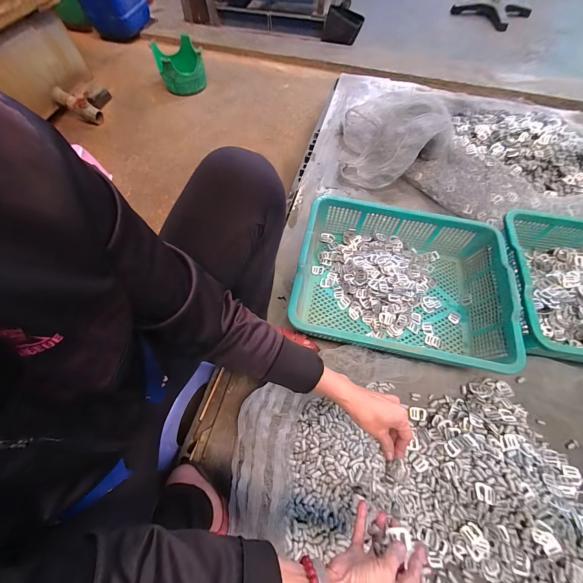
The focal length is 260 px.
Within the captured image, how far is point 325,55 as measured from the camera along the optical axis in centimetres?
146.9

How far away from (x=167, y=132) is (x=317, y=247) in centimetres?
109.0

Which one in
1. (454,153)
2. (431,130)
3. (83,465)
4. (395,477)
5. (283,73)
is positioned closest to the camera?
(83,465)

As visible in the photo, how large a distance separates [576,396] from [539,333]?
0.174m

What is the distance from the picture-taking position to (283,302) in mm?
667

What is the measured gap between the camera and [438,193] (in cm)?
84.6

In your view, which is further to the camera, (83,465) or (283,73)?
(283,73)

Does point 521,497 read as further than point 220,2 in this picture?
No

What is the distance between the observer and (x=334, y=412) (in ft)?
1.711

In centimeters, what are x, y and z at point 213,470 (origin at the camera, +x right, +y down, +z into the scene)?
(-15.6, 35.9, 51.2)

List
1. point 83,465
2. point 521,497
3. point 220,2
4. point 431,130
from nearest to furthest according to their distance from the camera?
1. point 83,465
2. point 521,497
3. point 431,130
4. point 220,2

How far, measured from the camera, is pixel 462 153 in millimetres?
844

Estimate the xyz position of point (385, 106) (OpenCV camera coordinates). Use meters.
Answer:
(0.335, -0.656, 0.908)

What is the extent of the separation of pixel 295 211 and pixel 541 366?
29.86 inches

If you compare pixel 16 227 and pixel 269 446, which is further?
pixel 269 446

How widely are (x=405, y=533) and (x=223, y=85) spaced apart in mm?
1842

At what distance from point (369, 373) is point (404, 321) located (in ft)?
0.573

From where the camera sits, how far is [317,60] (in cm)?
145.4

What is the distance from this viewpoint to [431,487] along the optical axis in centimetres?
48.5

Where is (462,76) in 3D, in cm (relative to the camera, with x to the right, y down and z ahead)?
(96.3, -121.0, 143.6)

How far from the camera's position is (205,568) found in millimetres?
252

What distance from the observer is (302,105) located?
1.265m

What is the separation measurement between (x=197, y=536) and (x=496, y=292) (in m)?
0.737
